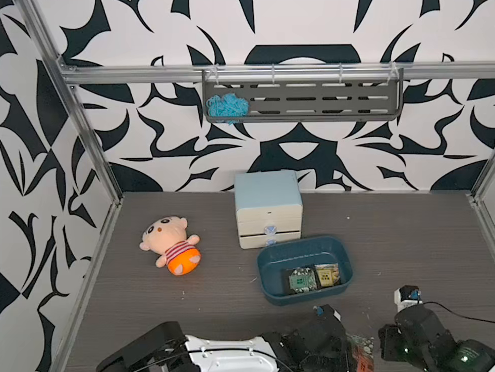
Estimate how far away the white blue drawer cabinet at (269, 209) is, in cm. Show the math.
Physical span ≈ 20.5 cm
Opposite edges: (266, 172), (272, 246)
Apparent span = sqrt((272 - 266)^2 + (246 - 172)^2) = 74 px
Focal length ≈ 380 px
Depth = focal length * physical span / apparent span = 380 * 20.5 / 74 = 105.3 cm
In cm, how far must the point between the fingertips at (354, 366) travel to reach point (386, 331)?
14.2
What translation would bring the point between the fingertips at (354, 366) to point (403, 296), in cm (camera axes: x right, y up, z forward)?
8.3, 16.4, -7.1
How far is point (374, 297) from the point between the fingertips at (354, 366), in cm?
22.3
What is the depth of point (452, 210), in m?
1.225
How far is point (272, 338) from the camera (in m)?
0.646
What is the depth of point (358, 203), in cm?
123.2
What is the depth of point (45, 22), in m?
0.859
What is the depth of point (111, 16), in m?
0.852
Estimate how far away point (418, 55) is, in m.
0.928
